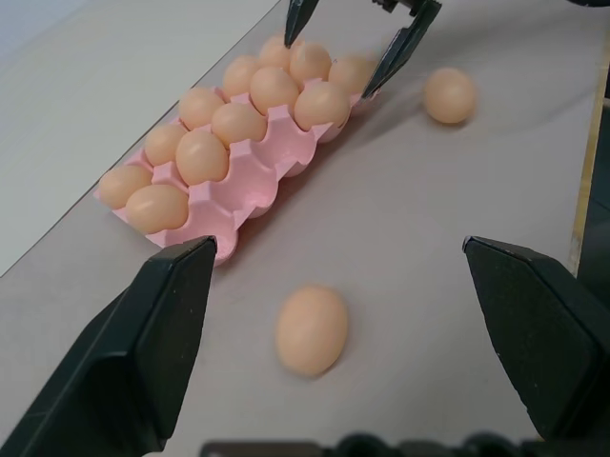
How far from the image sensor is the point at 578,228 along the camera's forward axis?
0.731ft

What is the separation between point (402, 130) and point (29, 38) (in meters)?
0.64

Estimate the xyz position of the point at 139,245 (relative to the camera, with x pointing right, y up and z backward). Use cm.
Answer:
(-13.0, -1.2, -29.3)

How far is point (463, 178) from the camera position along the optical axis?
0.850 feet

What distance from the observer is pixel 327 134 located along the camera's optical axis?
0.941 feet

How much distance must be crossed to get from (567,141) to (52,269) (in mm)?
399

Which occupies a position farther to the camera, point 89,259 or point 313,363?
point 89,259

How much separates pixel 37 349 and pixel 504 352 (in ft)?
0.95

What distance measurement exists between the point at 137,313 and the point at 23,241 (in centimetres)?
33.9

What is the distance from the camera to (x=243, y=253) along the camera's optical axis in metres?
0.27

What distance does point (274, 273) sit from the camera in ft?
0.81

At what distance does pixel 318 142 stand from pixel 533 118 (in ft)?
0.53

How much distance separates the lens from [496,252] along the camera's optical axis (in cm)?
8.9

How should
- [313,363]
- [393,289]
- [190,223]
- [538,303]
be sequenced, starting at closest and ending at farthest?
[538,303] < [313,363] < [393,289] < [190,223]

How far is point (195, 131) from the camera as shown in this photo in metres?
0.28

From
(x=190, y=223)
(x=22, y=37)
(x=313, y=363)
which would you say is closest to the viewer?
(x=313, y=363)

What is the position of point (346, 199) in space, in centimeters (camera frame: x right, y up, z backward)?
(3.0, 2.2, -27.2)

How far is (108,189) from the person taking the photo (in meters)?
0.28

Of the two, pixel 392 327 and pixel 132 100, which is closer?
pixel 392 327

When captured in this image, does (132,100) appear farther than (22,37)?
No

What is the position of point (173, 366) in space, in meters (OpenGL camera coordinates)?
(-0.025, -0.026, -0.071)

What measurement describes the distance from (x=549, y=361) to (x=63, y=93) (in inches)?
22.58

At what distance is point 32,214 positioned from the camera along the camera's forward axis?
34.3 cm
